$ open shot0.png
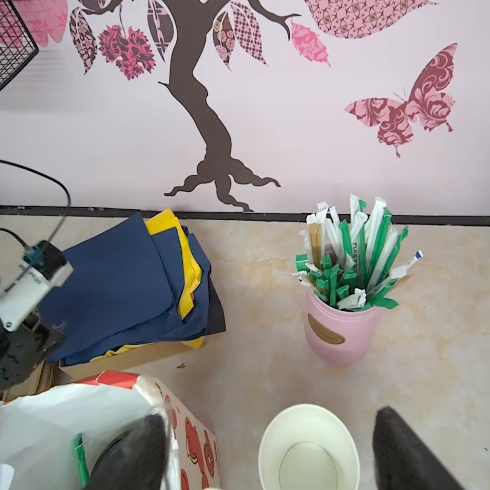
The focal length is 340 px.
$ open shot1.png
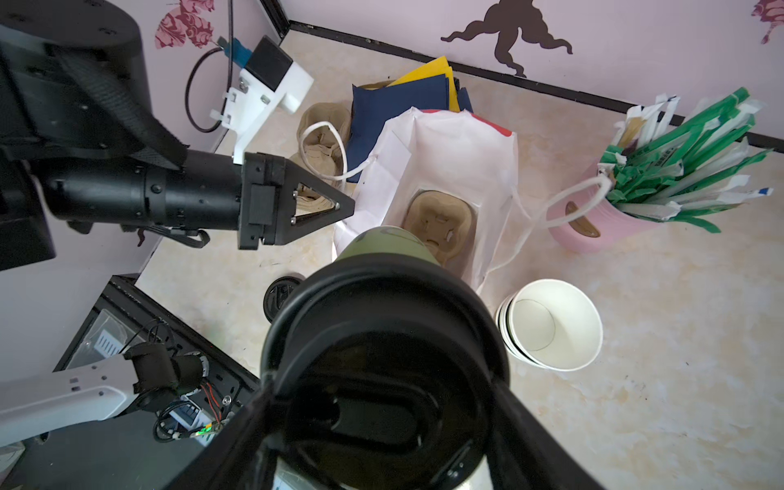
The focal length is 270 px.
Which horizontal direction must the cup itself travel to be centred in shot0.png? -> Left.
